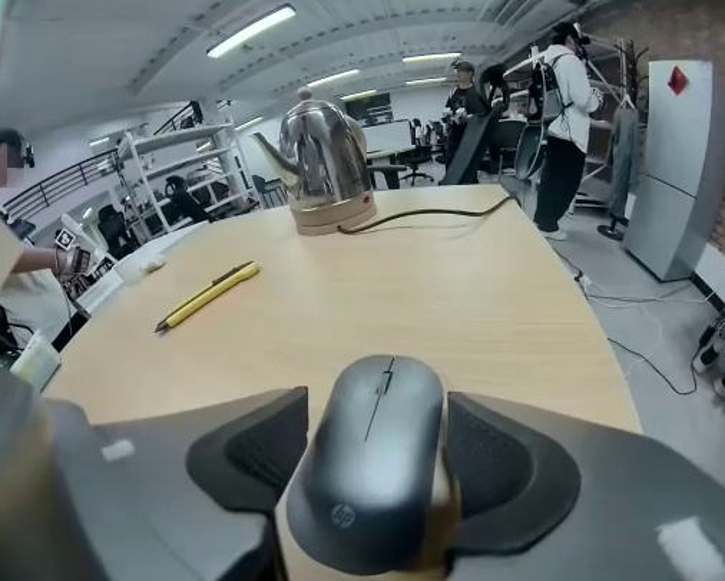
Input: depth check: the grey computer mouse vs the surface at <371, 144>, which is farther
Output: The farther one is the surface at <371, 144>.
